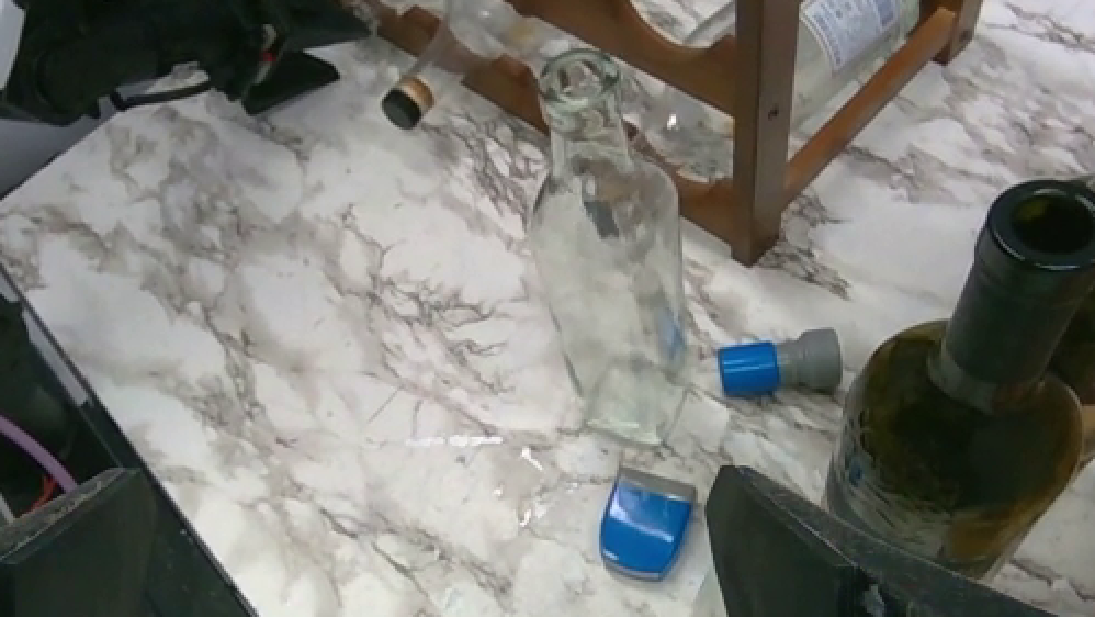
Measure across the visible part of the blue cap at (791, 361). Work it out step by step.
Actual size ≈ 6.5 cm
Opposite edges: (718, 364), (841, 360)
Size in pixels = √((841 − 718)² + (364 − 360)²) = 123 px
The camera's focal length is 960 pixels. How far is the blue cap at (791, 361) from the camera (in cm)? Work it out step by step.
Depth = focal length × actual size ÷ size in pixels = 960 × 6.5 ÷ 123 = 50.7 cm
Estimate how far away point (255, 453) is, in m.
0.60
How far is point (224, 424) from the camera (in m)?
0.61
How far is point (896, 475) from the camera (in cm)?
31.3
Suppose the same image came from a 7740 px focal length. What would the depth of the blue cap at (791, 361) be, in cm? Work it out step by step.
Depth = focal length × actual size ÷ size in pixels = 7740 × 6.5 ÷ 123 = 409.0 cm
